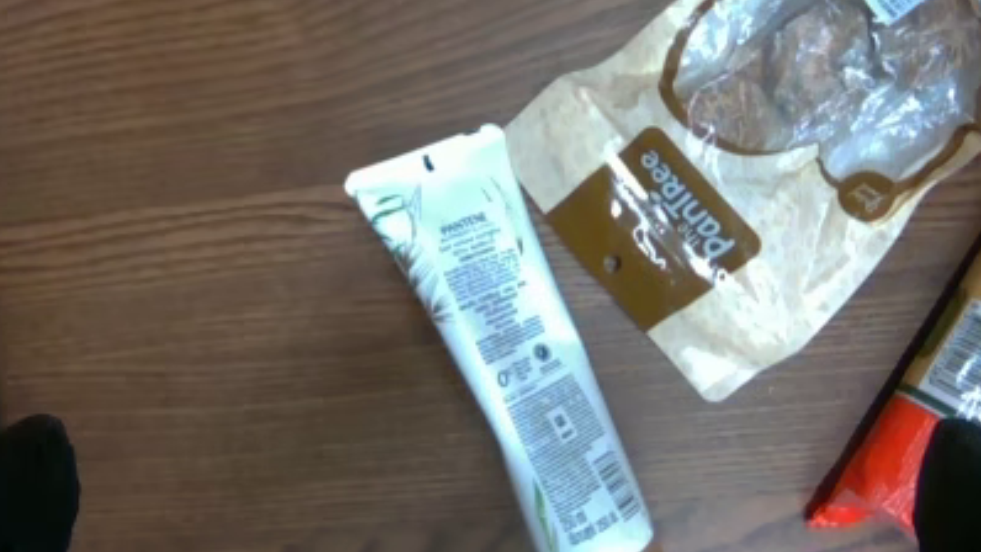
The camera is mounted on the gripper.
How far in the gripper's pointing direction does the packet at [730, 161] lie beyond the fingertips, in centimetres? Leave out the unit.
23.4
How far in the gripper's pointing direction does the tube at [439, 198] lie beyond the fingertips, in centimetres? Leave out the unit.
23.6
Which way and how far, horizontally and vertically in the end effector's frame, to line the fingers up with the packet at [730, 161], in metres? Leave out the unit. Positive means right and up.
[+0.103, -0.068]
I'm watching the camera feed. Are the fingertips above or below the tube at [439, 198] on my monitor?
below
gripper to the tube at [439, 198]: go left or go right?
left
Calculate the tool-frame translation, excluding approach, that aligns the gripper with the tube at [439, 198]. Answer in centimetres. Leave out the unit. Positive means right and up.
[-1.9, -8.7]
